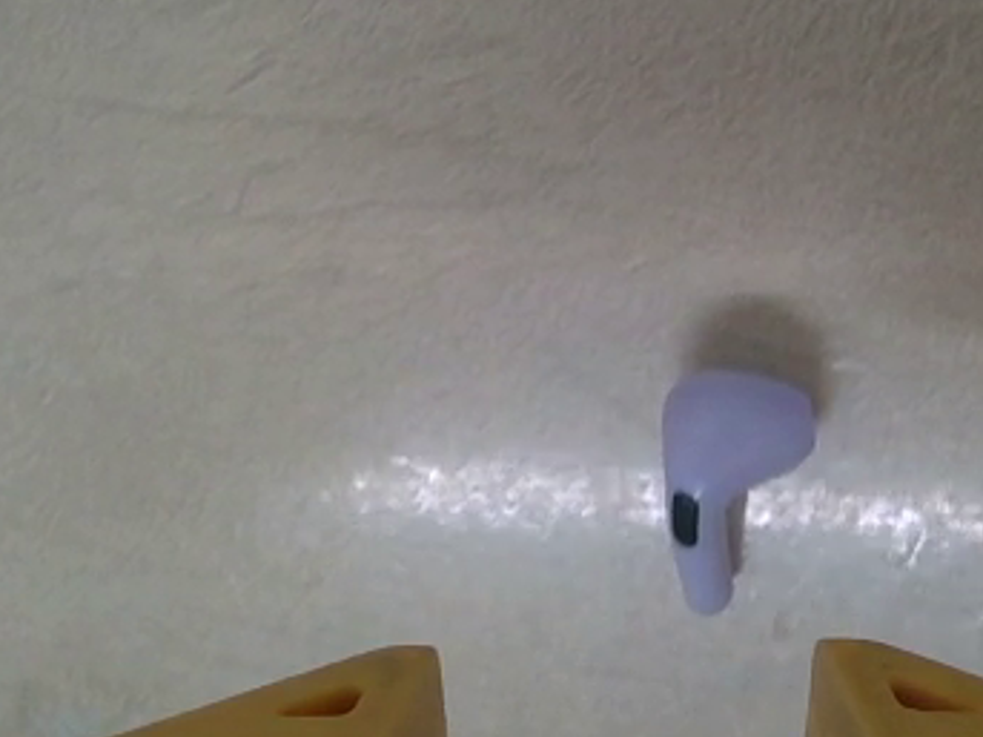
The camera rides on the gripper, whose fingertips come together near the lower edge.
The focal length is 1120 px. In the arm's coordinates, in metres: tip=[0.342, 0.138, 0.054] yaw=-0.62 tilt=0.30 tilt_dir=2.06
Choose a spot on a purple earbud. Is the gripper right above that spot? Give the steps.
Purple earbud: pixel (737, 431)
Spot straight below the gripper: (713, 541)
Error right in the image: about 0.002 m
Error up in the image: about 0.013 m
Image right, in the arm's axes = (cos(yaw), sin(yaw)) = (cos(-0.62), sin(-0.62)) = (0.814, -0.581)
Image up, in the arm's axes = (-sin(yaw), cos(yaw)) = (0.581, 0.814)
Move = error right * image right + error up * image up = 0.002 * (0.814, -0.581) + 0.013 * (0.581, 0.814) = (0.009, 0.009) m
New position = tip + move = (0.342, 0.138) + (0.009, 0.009) = (0.351, 0.147) m
Distance to move = sqrt(0.009^2 + 0.009^2) = 0.013 m
Lined up (within 0.02 m)? 0.013 < 0.02, so yes
